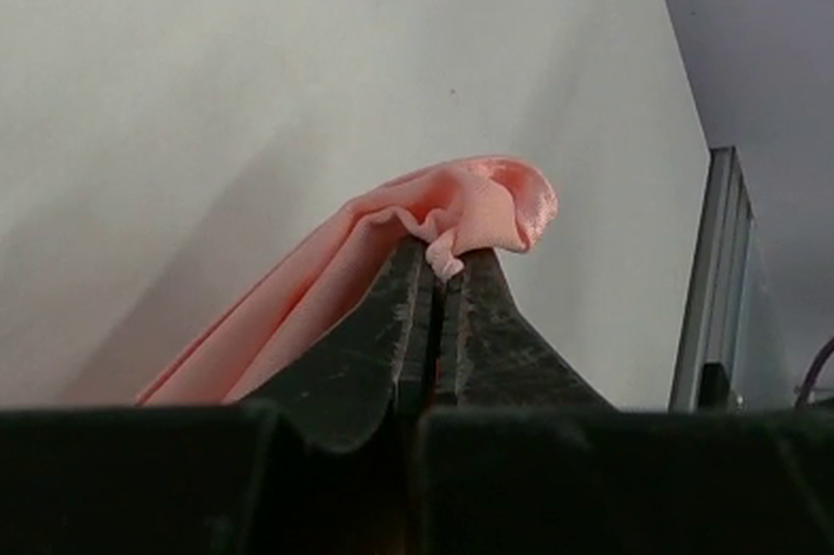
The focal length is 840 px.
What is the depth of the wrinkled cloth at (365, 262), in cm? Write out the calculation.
Physical span ≈ 7.6 cm
Opposite edges: (170, 363), (539, 173)
Span in the image = √((539 − 170)² + (363 − 173)²) = 415 px
Distance = focal length × physical span ÷ span in the image = 840 × 7.6 ÷ 415 = 15.4 cm
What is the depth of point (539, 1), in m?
0.346
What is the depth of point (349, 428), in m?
0.068
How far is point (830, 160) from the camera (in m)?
0.639
